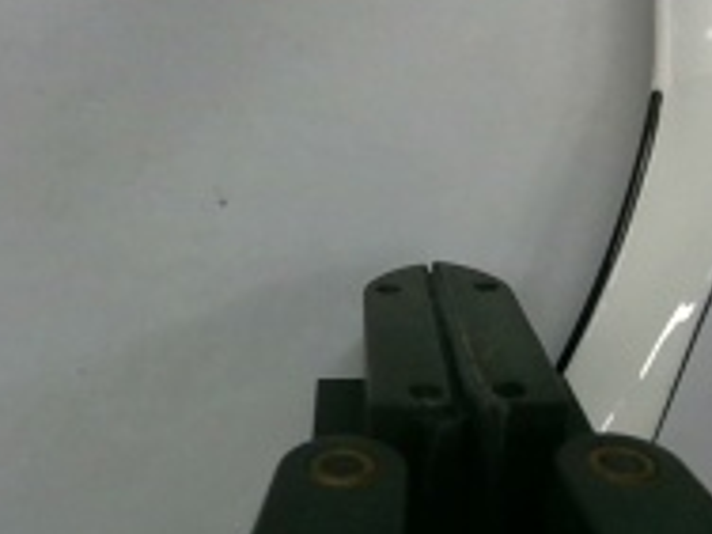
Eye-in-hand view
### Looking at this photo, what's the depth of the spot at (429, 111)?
0.116 m.

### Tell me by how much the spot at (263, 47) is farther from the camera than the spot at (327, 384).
0.028 m.

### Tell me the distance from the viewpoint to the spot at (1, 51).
0.113 m.

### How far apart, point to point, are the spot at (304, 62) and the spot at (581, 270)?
0.048 m.

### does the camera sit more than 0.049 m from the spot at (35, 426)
Yes.

